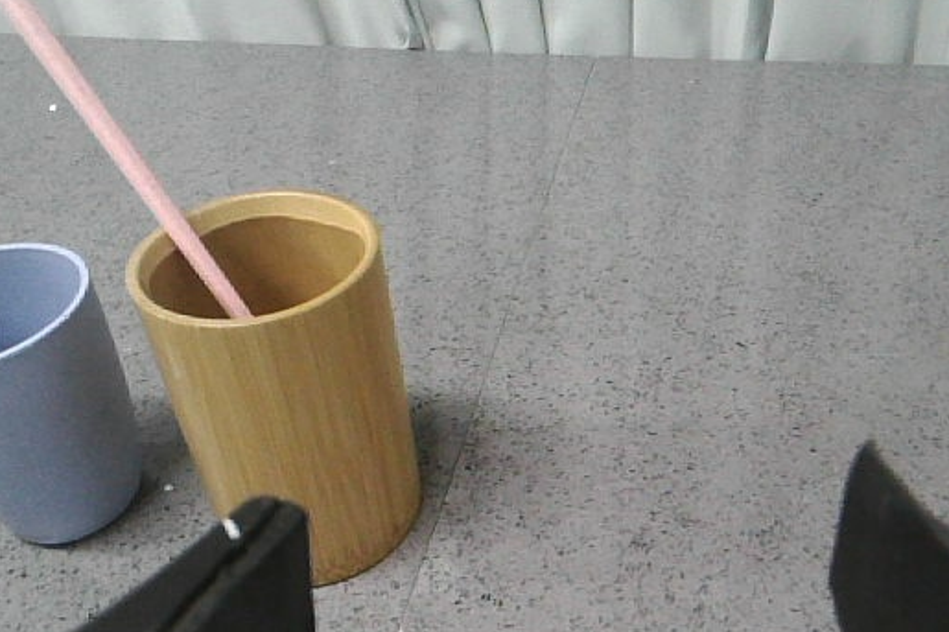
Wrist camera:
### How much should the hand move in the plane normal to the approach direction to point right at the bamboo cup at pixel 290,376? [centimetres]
Go 8.8 centimetres left and 5.4 centimetres down.

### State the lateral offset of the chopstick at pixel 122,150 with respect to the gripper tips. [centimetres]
Maybe 14.5 centimetres left.

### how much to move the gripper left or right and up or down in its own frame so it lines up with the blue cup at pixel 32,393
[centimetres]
Go 18.4 centimetres left and 6.9 centimetres down.

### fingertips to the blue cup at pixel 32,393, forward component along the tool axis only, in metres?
Looks like 0.188 metres.

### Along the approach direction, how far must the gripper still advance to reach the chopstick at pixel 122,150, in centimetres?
Looks like 20.2 centimetres.

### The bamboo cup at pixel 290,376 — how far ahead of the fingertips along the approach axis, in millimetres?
Estimated 170 millimetres.

